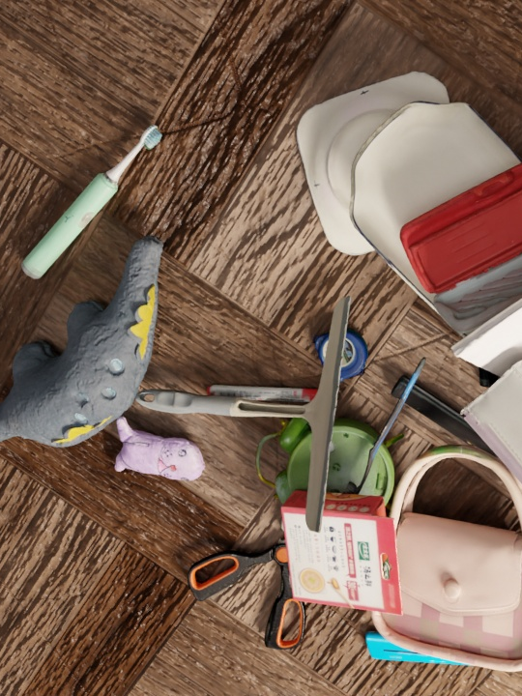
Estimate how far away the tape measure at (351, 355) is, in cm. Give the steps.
Opposite edges: (324, 333), (345, 381)
Actual size parallel to the image plane: about 5.7 cm
Size in pixels = sqrt((345 - 324)^2 + (381 - 333)^2) = 52 px
Focal length: about 890 px
Depth = focal length * actual size / size in pixels = 890 * 5.7 / 52 = 97.6 cm
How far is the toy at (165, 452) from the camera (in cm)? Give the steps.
Opposite edges: (117, 455), (204, 468)
Actual size parallel to the image plane: about 10.2 cm
Size in pixels = sqrt((204 - 117)^2 + (468 - 455)^2) = 88 px
Depth = focal length * actual size / size in pixels = 890 * 10.2 / 88 = 103.2 cm
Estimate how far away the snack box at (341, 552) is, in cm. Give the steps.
Opposite edges: (341, 495), (341, 606)
Actual size parallel to the image plane: about 11.7 cm
Size in pixels = 606 - 495 = 111 px
Depth = focal length * actual size / size in pixels = 890 * 11.7 / 111 = 93.8 cm
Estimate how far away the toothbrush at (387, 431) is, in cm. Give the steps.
Opposite edges: (425, 359), (351, 493)
Actual size parallel to the image plane: about 16.0 cm
Size in pixels = sqrt((425 - 351)^2 + (493 - 359)^2) = 153 px
Depth = focal length * actual size / size in pixels = 890 * 16.0 / 153 = 93.1 cm
